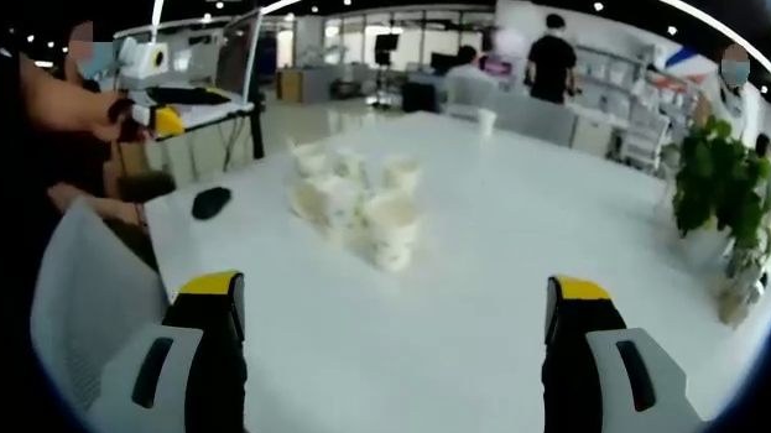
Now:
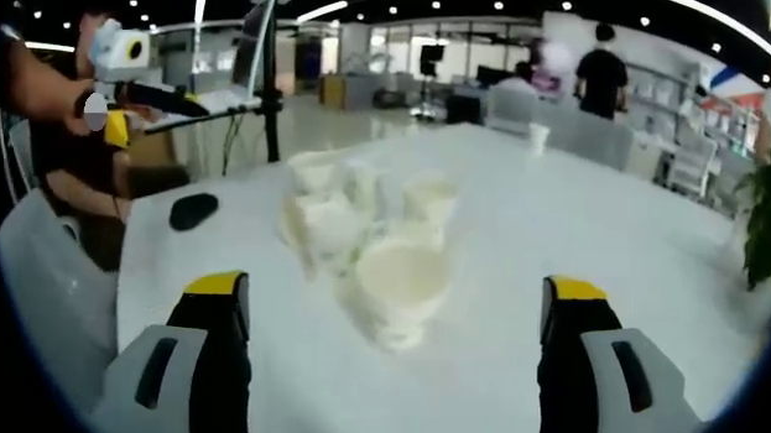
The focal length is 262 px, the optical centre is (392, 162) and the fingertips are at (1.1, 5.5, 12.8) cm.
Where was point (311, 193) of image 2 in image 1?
[311, 176]
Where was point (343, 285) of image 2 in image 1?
[351, 233]
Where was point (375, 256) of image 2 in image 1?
[376, 205]
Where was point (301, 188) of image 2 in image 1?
[305, 172]
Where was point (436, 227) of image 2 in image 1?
[408, 191]
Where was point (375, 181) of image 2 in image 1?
[359, 163]
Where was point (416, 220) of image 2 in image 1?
[394, 187]
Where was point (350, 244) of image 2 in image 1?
[353, 204]
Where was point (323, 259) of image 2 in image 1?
[338, 216]
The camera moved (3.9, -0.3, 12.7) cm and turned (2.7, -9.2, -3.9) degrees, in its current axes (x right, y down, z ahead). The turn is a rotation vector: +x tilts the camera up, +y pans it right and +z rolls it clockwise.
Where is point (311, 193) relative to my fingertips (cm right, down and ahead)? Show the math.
Same point in image 1: (311, 176)
Lens distortion: small
Corrected for the turn = (311, 176) rotated by (-2.7, 9.2, 3.9) degrees = (354, 184)
Parallax in x = 354 - 311 = 43 px
Pixels from centre = 354 - 392 = -38 px
Depth = (focal length * move right - pixels from centre * move ahead) / parallax = (262 * 3.9 - (-38) * 12.7) / 43 = (1021.8 - (-482.6)) / 43 = 1504.4 / 43 = 35.0 cm
Right of the camera: about -11.3 cm
Down from the camera: about 4.4 cm
From the fingertips = (right, down, depth) - fingertips = (-11.3, 4.4, 35.0) - (1.1, 5.5, 12.8) = (-12.4, -1.1, 22.2) cm
If I closed now, would that point be between the fingertips? no
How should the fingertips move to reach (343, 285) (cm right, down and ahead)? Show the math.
Same point in image 1: (351, 233)
Lens distortion: small
Corrected for the turn = (351, 233) rotated by (-2.7, 9.2, 3.9) degrees = (388, 244)
Parallax in x = 388 - 343 = 45 px
Pixels from centre = 388 - 392 = -4 px
Depth = (focal length * move right - pixels from centre * move ahead) / parallax = (262 * 3.9 - (-4) * 12.7) / 45 = (1021.8 - (-50.8)) / 45 = 1072.6 / 45 = 23.8 cm
Right of the camera: about -4.9 cm
Down from the camera: about 12.3 cm
From the fingertips = (right, down, depth) - fingertips = (-4.9, 12.3, 23.8) - (1.1, 5.5, 12.8) = (-6.0, 6.8, 11.0) cm
If I closed now, would that point be between the fingertips? no
